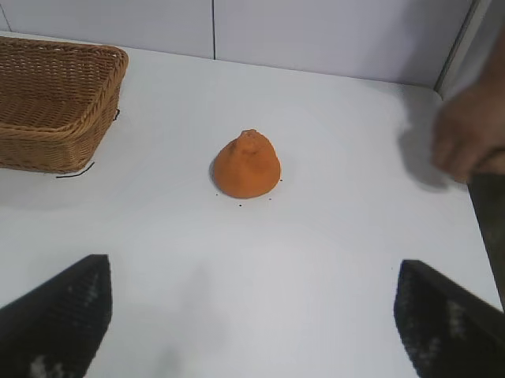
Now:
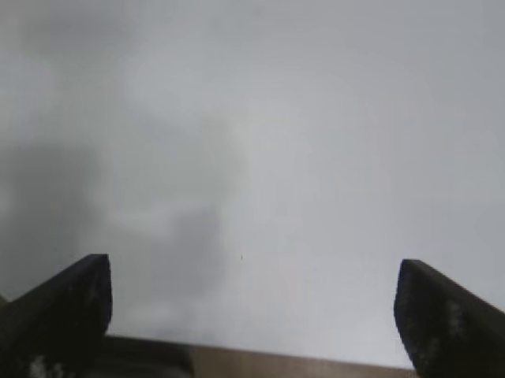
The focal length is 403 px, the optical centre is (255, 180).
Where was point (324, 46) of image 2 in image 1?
[342, 160]
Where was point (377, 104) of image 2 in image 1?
[389, 209]
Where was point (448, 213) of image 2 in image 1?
hidden
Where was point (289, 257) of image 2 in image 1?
[307, 339]
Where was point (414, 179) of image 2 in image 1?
hidden
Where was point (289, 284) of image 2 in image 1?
[305, 365]
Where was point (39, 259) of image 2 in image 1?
hidden
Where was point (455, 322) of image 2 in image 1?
on the gripper
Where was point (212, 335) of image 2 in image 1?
out of view
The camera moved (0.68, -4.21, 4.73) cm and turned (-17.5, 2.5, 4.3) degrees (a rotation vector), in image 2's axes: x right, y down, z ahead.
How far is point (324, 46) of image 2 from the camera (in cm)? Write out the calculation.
Same point in image 1: (342, 160)
Lens distortion: small
Corrected for the turn = (342, 160) rotated by (17.5, -2.5, -4.3) degrees = (322, 25)
Shift in y = 25 - 46 = -21 px
Pixels from centre = 25 - 180 = -155 px
Depth = (focal length * move down - pixels from centre * move ahead) / shift = (403 * (-4.21) - (-155) * 4.73) / (-21) = (-1696.63 - (-733.15)) / (-21) = -963.48 / (-21) = 45.9 cm
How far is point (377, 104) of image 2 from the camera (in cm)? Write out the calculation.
Same point in image 1: (389, 209)
Lens distortion: small
Corrected for the turn = (389, 209) rotated by (17.5, -2.5, -4.3) degrees = (370, 75)
Shift in y = 75 - 104 = -29 px
Pixels from centre = 75 - 180 = -105 px
Depth = (focal length * move down - pixels from centre * move ahead) / shift = (403 * (-4.21) - (-105) * 4.73) / (-29) = (-1696.63 - (-496.65)) / (-29) = -1199.98 / (-29) = 41.4 cm
